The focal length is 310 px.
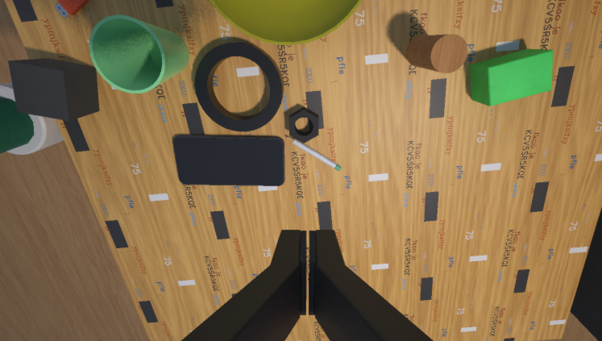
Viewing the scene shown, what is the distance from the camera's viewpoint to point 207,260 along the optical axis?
1.690 feet

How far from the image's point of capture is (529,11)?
0.361 m

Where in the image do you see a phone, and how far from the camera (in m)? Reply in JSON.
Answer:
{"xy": [230, 160], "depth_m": 0.438}

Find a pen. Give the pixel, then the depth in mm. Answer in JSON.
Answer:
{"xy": [314, 153], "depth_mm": 431}

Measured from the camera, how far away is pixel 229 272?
523 mm

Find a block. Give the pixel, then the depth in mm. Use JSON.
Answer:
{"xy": [512, 76], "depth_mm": 346}

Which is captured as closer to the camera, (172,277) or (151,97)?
(151,97)

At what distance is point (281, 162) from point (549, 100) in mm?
368

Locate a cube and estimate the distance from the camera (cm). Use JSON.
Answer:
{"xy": [54, 88], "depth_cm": 36.0}

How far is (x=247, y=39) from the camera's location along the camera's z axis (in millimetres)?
385

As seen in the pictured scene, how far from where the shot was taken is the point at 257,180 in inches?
17.64

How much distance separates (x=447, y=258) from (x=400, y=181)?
167mm

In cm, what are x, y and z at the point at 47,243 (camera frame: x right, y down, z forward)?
(-102.1, 29.4, 130.6)

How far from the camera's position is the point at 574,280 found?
1.674 ft

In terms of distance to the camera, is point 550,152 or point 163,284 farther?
point 163,284

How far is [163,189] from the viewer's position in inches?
18.40

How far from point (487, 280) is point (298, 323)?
1.112 feet

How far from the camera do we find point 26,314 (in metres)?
1.461

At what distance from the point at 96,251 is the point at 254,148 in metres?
1.229

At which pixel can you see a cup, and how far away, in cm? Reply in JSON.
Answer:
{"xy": [135, 53], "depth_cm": 36.7}

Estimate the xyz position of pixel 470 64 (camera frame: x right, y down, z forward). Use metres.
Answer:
(0.215, -0.135, 0.386)

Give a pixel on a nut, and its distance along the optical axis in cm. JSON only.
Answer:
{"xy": [301, 134], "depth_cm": 41.5}
